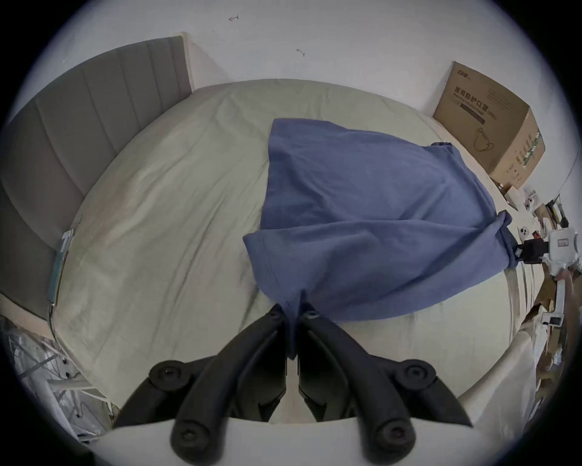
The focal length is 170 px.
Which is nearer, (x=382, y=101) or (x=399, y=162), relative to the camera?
(x=399, y=162)

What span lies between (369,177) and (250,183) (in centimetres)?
17.9

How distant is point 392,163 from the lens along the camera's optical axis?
272 millimetres

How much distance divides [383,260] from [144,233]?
0.958 ft

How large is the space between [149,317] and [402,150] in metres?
0.514

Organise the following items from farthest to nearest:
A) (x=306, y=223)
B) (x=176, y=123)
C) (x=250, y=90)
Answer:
(x=250, y=90), (x=176, y=123), (x=306, y=223)

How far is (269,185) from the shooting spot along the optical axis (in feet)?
0.725

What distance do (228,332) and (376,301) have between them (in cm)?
14.5

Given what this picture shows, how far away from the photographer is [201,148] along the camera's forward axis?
0.884 ft

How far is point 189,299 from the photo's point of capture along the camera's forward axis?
142mm

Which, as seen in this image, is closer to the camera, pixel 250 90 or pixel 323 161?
pixel 323 161

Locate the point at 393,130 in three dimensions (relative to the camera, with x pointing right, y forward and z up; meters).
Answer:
(0.293, 0.380, 0.298)

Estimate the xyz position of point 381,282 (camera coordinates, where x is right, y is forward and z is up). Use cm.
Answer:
(9.1, 15.5, -4.9)

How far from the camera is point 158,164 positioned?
24.8cm

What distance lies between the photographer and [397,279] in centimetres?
15.5

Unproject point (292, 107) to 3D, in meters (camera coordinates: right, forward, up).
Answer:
(0.003, 0.385, 0.339)

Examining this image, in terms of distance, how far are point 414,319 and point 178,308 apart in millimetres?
247

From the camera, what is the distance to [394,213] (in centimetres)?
20.8

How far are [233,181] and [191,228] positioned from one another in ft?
0.286

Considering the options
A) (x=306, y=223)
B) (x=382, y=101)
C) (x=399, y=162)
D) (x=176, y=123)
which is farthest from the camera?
(x=382, y=101)

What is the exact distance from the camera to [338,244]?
6.57 inches

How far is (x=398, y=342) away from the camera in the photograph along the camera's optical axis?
13.1cm

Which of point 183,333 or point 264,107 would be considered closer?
point 183,333
